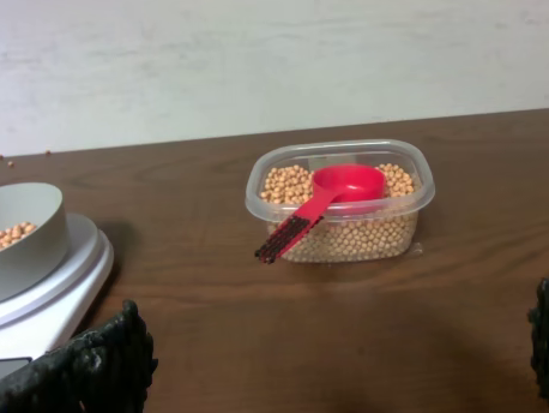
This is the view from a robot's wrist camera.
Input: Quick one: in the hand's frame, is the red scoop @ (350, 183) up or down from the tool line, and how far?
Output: Down by 6.3 centimeters
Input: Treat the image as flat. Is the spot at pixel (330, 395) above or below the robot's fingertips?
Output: Below
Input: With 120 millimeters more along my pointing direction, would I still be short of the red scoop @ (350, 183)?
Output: Yep
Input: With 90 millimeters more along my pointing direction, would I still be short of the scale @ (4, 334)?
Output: Yep
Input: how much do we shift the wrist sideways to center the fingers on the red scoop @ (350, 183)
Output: Right by 1.7 centimeters
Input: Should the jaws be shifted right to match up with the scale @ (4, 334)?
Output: Nope
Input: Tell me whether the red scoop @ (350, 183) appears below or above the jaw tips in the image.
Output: Above
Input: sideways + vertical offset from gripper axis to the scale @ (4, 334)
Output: Left by 24.0 centimeters / down by 13.9 centimeters
